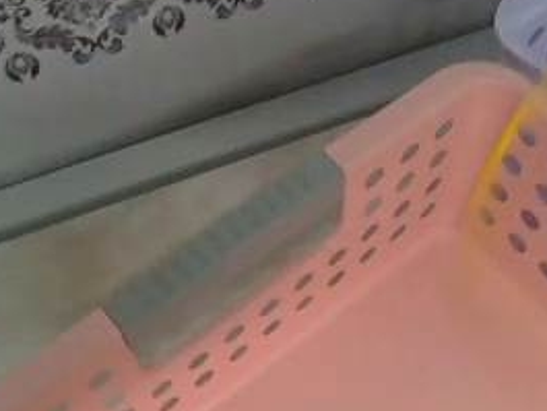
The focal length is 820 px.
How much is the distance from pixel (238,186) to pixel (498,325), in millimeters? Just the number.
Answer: 118
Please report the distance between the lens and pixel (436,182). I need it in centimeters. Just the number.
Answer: 29.0
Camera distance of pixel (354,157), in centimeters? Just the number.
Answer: 24.3
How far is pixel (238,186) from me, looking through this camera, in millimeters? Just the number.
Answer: 340
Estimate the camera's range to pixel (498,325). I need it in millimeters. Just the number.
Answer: 300
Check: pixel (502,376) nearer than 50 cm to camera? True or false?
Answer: True
